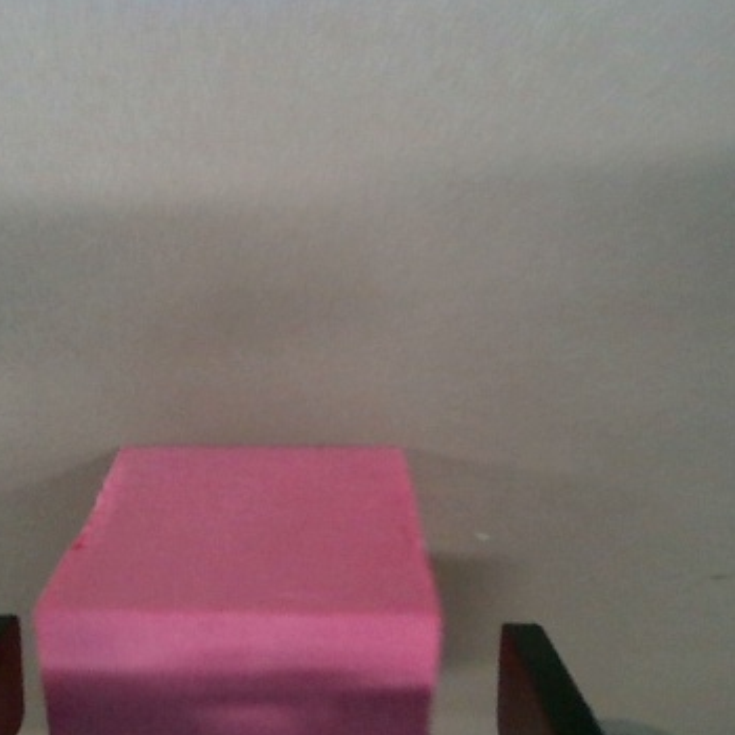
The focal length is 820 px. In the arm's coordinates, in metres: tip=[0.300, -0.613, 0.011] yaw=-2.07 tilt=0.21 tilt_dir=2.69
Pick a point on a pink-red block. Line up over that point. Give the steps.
Pink-red block: at (236, 654)
Spot straight below the gripper: (262, 665)
Error right in the picture: about -0.001 m
Error up in the picture: about 0.031 m
Picture right, in the arm's axes = (cos(yaw), sin(yaw)) = (cos(-2.07), sin(-2.07)) = (-0.479, -0.878)
Picture up, in the arm's axes = (-sin(yaw), cos(yaw)) = (0.878, -0.479)
Move = error right * picture right + error up * picture up = -0.001 * (-0.479, -0.878) + 0.031 * (0.878, -0.479) = (0.028, -0.014) m
New position = tip + move = (0.300, -0.613) + (0.028, -0.014) = (0.328, -0.627) m
Distance to move = sqrt(0.028^2 + (-0.014)^2) = 0.031 m
Already lined up (within 0.02 m)? 0.031 >= 0.02, so no
